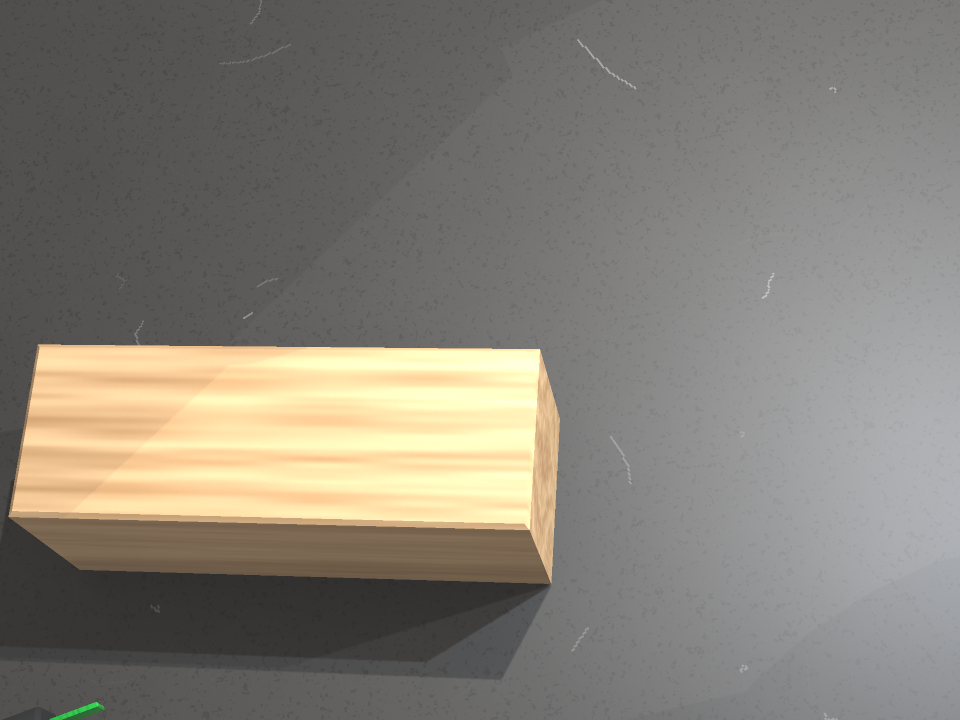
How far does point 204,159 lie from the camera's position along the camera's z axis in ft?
2.052

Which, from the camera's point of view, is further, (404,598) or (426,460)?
(404,598)

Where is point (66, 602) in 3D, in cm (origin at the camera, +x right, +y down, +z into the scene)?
(-13.5, 7.9, 57.1)

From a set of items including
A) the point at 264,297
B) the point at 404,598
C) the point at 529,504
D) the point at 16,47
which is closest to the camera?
the point at 529,504

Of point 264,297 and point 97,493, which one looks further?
point 264,297

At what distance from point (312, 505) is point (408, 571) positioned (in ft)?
0.181

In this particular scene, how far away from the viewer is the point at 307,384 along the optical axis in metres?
0.518

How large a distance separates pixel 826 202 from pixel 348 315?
165mm

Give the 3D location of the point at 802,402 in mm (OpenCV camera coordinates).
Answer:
(103, 14, 561)

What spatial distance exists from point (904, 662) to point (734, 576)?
57mm

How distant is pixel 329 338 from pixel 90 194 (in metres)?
0.108

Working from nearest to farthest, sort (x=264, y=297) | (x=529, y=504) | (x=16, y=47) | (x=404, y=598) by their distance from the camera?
(x=529, y=504) < (x=404, y=598) < (x=264, y=297) < (x=16, y=47)

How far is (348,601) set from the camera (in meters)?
0.557

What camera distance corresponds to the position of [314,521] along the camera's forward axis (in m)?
0.502

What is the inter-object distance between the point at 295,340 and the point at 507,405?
114mm

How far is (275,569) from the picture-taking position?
1.820 feet

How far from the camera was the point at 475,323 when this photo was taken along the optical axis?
1.926 feet

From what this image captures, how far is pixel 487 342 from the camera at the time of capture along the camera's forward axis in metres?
0.584

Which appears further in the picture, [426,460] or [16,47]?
[16,47]

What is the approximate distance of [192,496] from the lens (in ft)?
1.673

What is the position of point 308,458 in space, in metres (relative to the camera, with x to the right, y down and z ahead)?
(-0.050, 0.029, 0.509)

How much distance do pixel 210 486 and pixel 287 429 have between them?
28 millimetres

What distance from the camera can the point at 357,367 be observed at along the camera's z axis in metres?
0.518
